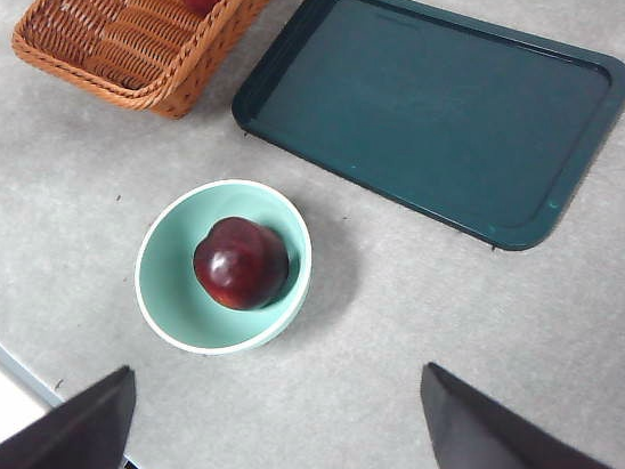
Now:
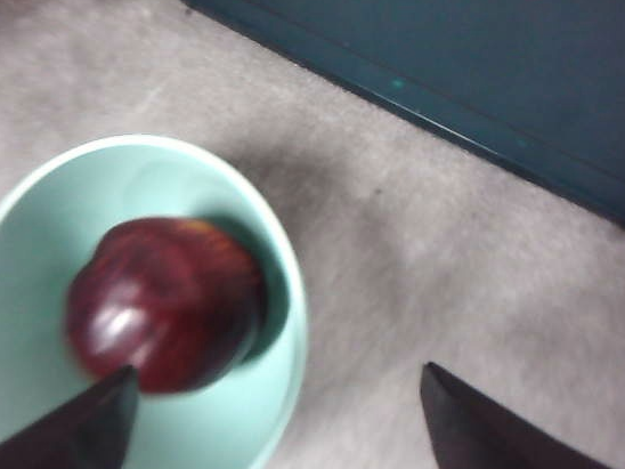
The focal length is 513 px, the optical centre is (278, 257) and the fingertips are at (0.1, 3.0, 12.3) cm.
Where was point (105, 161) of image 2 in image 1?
[211, 194]
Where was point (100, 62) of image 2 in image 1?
[195, 157]
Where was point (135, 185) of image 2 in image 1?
[224, 208]
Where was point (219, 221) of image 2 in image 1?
[265, 228]
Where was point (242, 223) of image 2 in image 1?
[277, 228]
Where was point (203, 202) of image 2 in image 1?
[258, 217]
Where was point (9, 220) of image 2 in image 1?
[163, 221]
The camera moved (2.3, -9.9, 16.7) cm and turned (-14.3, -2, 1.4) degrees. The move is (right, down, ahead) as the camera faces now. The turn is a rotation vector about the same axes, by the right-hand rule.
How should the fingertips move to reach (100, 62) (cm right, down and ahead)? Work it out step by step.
Same point in image 1: (195, 157)
Lens distortion: small
With the camera's turn undone = (195, 157) rotated by (14.3, 2, -1.4) degrees = (203, 17)
Shift in x = 203 - 100 = 103 px
Pixels from centre = 203 - 278 = -75 px
Depth = (focal length * move right - pixels from centre * move ahead) / shift = (513 * 2.3 - (-75) * 16.7) / 103 = (1179.9 - (-1252.5)) / 103 = 2432.4 / 103 = 23.6 cm
Right of the camera = (x - centre x) * depth / focal length = (100 - 278) * 23.6 / 513 = -8.2 cm
Down from the camera = (y - centre y) * depth / focal length = (62 - 257) * 23.6 / 513 = -9.0 cm
Offset = (right, down, depth) - fingertips = (-8.2, -9.0, 23.6) - (0.1, 3.0, 12.3) = (-8.3, -12.0, 11.3) cm
If I closed now, would that point be between the fingertips? no
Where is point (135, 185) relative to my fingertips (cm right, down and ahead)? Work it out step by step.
Same point in image 1: (224, 208)
Lens distortion: small
With the camera's turn undone = (224, 208) rotated by (14.3, 2, -1.4) degrees = (237, 74)
Shift in y = 74 - 185 = -111 px
Pixels from centre = 74 - 257 = -183 px
Depth = (focal length * move down - pixels from centre * move ahead) / shift = (513 * (-9.9) - (-183) * 16.7) / (-111) = (-5078.7 - (-3056.1)) / (-111) = -2022.6 / (-111) = 18.2 cm
Right of the camera = (x - centre x) * depth / focal length = (135 - 278) * 18.2 / 513 = -5.1 cm
Down from the camera = (y - centre y) * depth / focal length = (185 - 257) * 18.2 / 513 = -2.6 cm
Offset = (right, down, depth) - fingertips = (-5.1, -2.6, 18.2) - (0.1, 3.0, 12.3) = (-5.2, -5.6, 5.9) cm
If I closed now, would that point be between the fingertips? no
